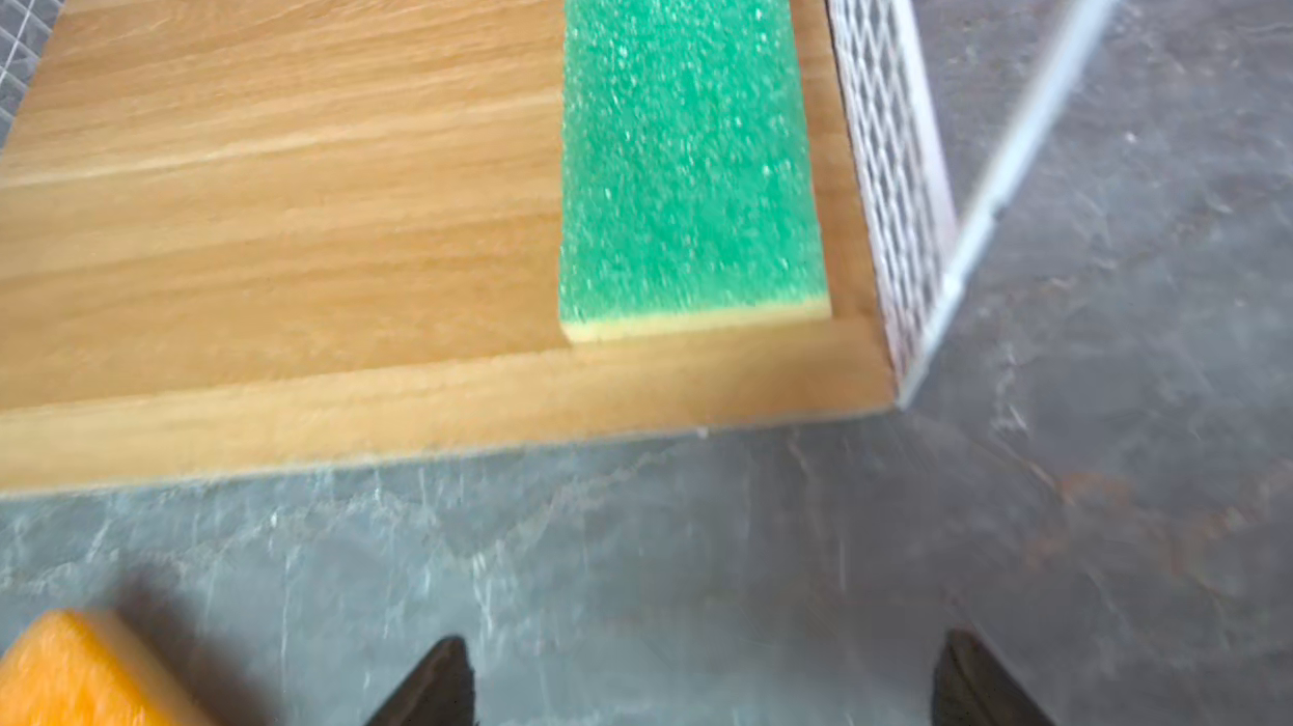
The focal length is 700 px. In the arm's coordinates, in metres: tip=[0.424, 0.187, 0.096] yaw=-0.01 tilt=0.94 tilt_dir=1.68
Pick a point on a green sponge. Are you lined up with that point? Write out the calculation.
Green sponge: pixel (691, 129)
Where the gripper would land, going straight down: (740, 667)
Error right in the image: about -0.006 m
Error up in the image: about 0.123 m
Image right, in the arm's axes = (cos(yaw), sin(yaw)) = (cos(-0.01), sin(-0.01)) = (1.000, -0.010)
Image up, in the arm's axes = (-sin(yaw), cos(yaw)) = (0.010, 1.000)
Move = error right * image right + error up * image up = -0.006 * (1.000, -0.010) + 0.123 * (0.010, 1.000) = (-0.005, 0.123) m
Target = tip + move = (0.424, 0.187) + (-0.005, 0.123) = (0.419, 0.310) m
Distance to move = sqrt((-0.005)^2 + 0.123^2) = 0.123 m
Lined up (within 0.02 m)? 0.123 >= 0.02, so no
